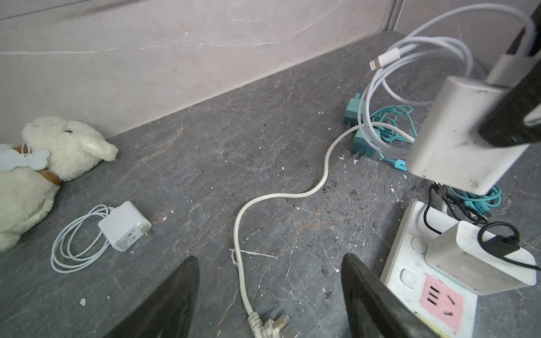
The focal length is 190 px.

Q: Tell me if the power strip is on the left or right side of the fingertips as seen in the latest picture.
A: right
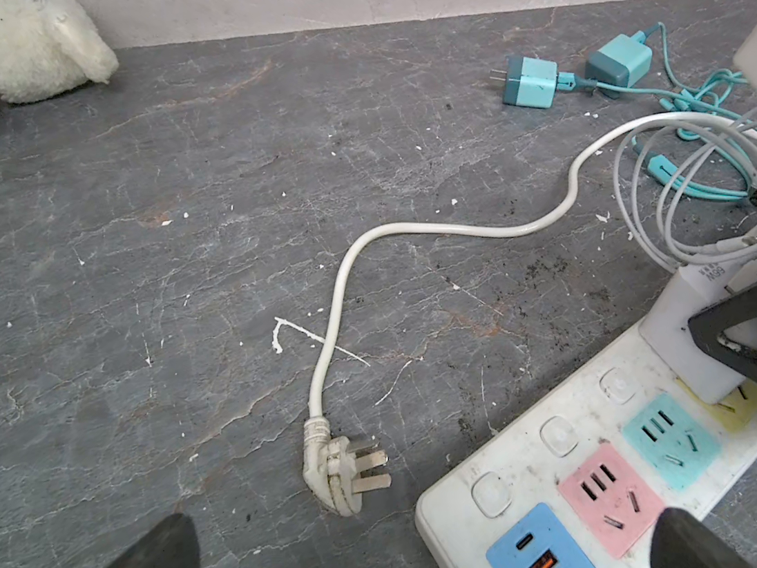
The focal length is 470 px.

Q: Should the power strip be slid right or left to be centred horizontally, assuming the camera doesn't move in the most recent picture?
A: left
